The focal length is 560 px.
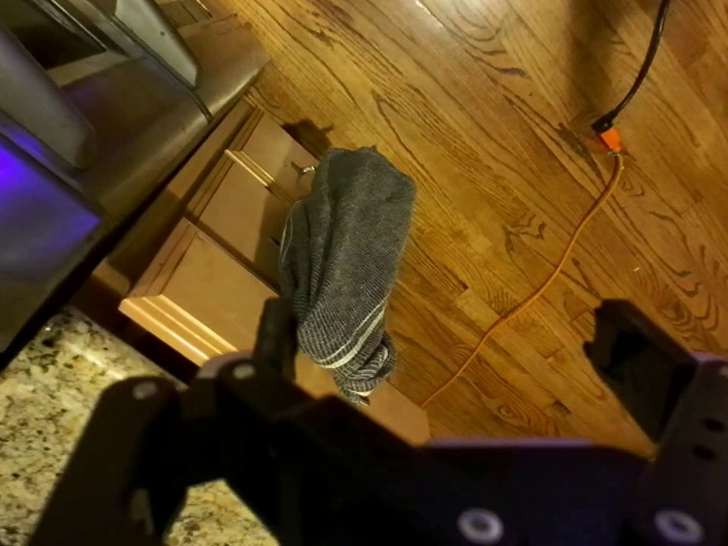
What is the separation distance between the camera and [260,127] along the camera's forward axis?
3.105 ft

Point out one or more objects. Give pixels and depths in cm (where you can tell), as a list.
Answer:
- orange cord (536, 296)
- towel (346, 258): 55.8 cm

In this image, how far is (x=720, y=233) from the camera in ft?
4.37

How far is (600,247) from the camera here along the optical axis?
134.3 cm

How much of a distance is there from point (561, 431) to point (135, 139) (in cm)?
152.0

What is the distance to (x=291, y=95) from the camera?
1155 mm

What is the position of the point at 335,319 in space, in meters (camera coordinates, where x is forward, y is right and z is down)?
(0.478, -0.025, 0.040)

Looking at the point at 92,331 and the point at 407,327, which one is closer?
the point at 92,331

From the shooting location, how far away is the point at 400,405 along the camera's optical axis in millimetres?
541

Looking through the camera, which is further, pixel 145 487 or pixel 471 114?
pixel 471 114

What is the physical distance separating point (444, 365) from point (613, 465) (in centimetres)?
143.3

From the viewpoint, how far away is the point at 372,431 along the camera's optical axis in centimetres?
9.0

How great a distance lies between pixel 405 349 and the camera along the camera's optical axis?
1476 millimetres

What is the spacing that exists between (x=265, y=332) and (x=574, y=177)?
1.25 meters

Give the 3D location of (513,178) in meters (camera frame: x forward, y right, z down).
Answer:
(1.254, 0.333, -0.211)

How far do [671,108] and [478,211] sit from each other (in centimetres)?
44.3

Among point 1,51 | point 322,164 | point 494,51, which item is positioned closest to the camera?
point 1,51

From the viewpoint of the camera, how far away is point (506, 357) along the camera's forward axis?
4.896 feet
